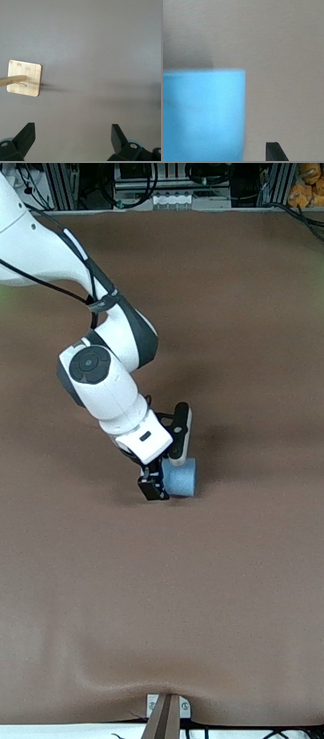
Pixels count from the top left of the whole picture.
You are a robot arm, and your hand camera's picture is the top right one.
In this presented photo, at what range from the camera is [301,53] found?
225 mm

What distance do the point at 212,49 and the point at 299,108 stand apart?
8.8 centimetres

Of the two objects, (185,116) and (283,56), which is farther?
(283,56)

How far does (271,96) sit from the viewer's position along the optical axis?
0.21 meters

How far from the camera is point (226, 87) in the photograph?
135 mm

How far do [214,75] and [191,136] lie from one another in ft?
0.11

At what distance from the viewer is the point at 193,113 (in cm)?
12.2

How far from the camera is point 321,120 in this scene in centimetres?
21.9

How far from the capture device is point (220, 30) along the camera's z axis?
20.3 centimetres

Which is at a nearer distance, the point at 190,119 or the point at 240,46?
the point at 190,119

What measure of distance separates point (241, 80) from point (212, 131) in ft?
0.13

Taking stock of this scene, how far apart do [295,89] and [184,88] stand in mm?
122

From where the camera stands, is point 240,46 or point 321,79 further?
point 321,79

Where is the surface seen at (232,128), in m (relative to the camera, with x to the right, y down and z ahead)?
(-0.007, 0.026, 0.139)

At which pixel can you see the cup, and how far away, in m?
(179, 135), 0.121 m

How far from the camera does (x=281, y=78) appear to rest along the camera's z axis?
0.22 m

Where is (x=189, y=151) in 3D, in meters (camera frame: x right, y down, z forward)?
(-0.027, 0.035, 0.124)

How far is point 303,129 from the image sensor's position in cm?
21.5
